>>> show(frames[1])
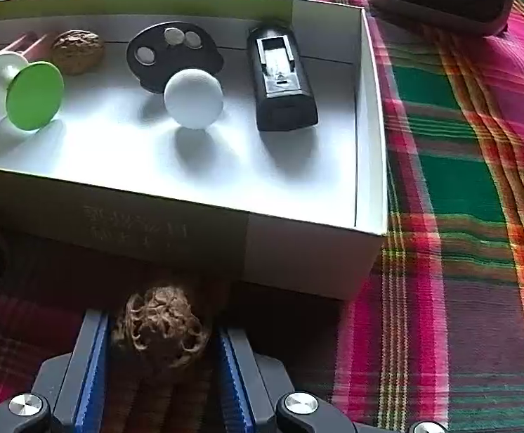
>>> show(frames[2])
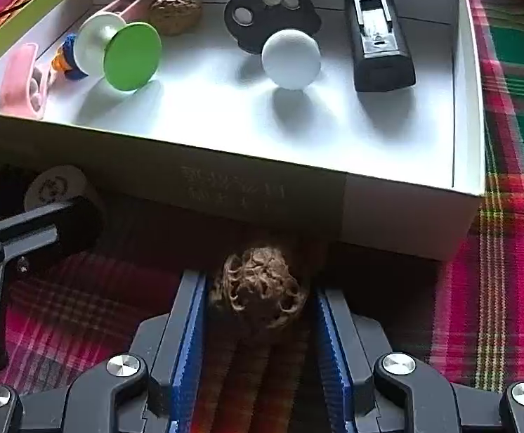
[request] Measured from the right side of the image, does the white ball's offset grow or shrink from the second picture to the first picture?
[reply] grow
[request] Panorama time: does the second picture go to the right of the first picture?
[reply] no
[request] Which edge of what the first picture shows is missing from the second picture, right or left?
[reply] right
